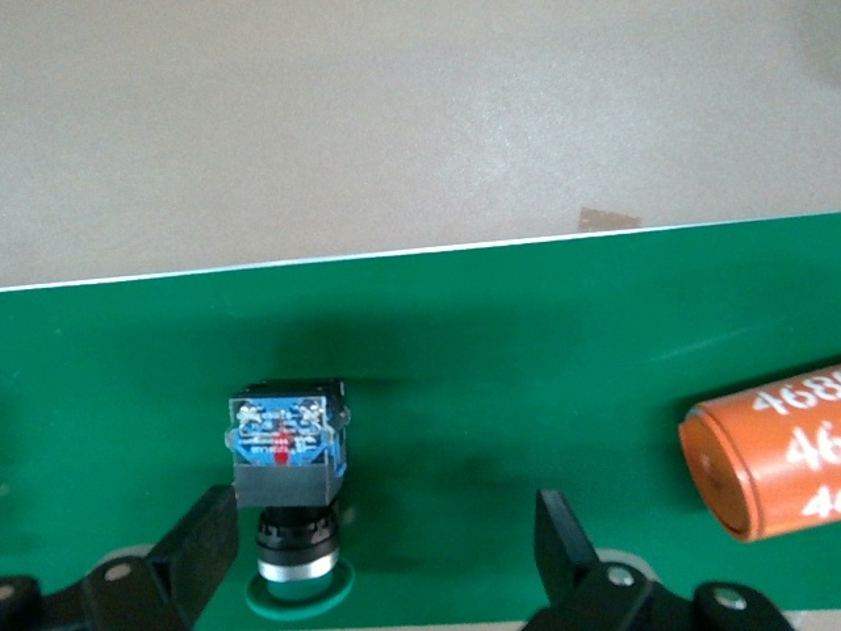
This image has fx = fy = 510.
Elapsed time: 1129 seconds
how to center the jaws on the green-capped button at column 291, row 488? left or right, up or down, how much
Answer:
1.3 in to the left and 0.1 in up
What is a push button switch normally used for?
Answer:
Turning a circuit on or off
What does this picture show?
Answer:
A gripper's two black fingers are over a green surface holding a push button switch with a blue and grey body, with an orange cylinder with white numbers off to the right.
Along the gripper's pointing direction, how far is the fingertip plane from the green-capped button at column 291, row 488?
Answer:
roughly 0.2 in
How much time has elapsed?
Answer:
1129 seconds
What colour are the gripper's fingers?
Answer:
Black
